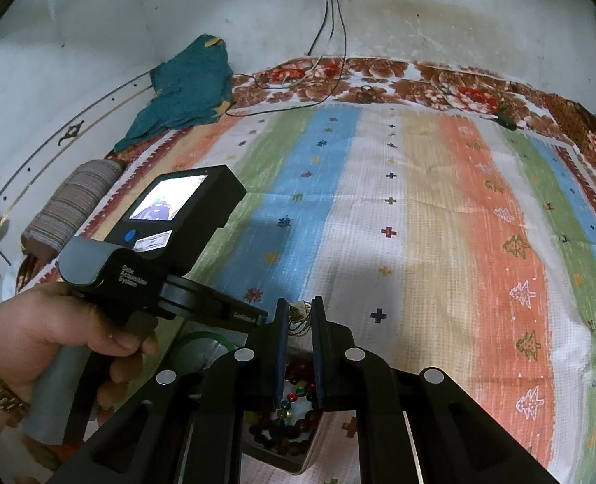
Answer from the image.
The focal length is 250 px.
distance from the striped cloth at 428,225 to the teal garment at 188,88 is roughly 90.9 centimeters
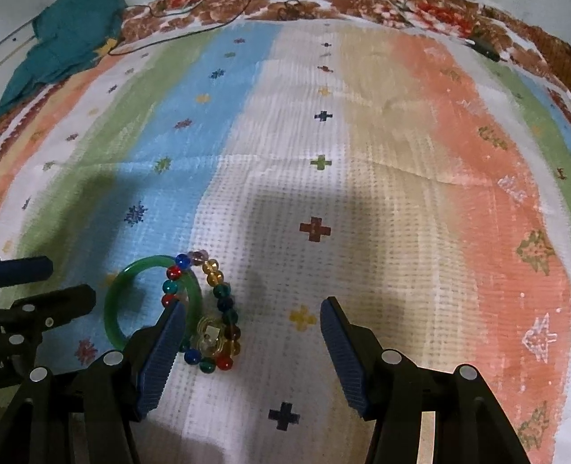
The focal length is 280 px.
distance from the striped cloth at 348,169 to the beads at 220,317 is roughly 13.8 centimeters
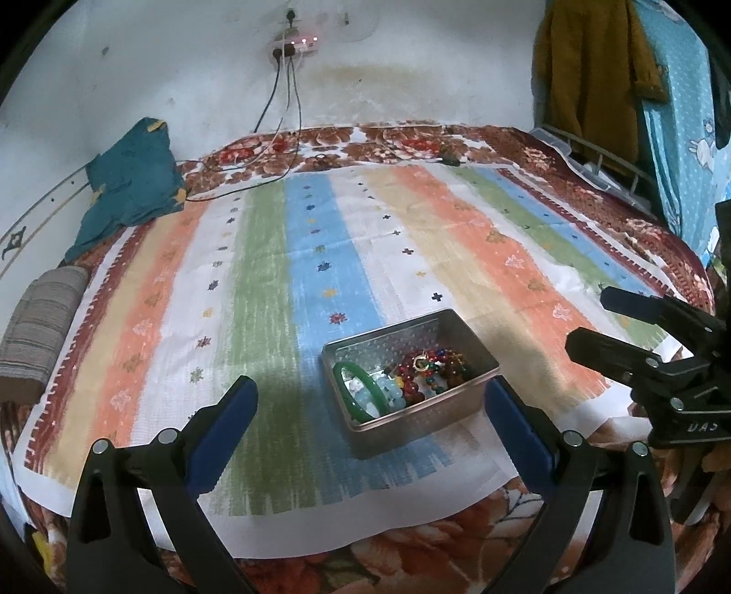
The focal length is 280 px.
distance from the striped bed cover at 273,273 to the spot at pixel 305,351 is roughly 16.8 centimeters
